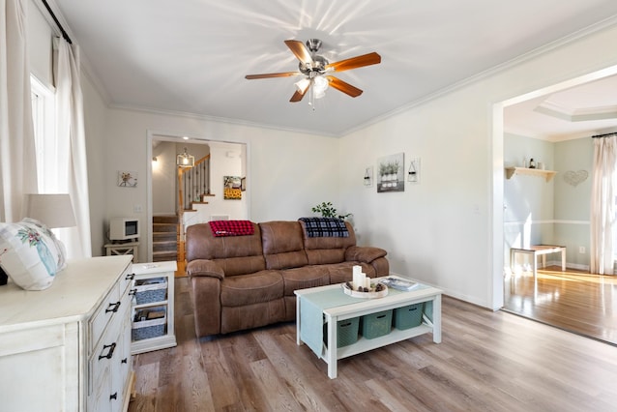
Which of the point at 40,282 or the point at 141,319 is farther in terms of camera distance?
the point at 141,319

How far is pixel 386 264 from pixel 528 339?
1.44 m

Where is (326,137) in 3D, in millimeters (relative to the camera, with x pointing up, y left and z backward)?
(1385, -363, -5717)

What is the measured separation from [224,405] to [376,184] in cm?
388

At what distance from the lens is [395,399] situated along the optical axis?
174 centimetres

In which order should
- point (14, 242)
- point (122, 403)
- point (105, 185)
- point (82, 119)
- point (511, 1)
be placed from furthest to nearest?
1. point (105, 185)
2. point (82, 119)
3. point (511, 1)
4. point (122, 403)
5. point (14, 242)

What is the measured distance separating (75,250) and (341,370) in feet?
7.84

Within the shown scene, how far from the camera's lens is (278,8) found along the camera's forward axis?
6.95ft

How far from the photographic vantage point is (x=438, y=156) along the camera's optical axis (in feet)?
12.2

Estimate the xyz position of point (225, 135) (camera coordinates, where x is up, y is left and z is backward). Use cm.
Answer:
(119, 140, -478)

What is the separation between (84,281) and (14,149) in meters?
0.95

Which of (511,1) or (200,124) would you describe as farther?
(200,124)

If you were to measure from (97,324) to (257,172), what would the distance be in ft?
13.7

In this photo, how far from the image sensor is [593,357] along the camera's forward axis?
2.17m

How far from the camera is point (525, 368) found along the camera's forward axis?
2041 millimetres

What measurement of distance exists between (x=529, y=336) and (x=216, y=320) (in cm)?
282

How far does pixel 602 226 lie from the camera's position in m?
4.72

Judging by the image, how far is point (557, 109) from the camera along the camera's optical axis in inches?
166

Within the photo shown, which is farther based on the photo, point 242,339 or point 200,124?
point 200,124

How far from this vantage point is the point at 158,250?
19.5 feet

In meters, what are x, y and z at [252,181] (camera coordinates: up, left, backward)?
(0.44, 0.99, -4.99)

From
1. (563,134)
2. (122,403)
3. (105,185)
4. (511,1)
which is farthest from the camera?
(563,134)

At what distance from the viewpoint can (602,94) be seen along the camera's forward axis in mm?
3665
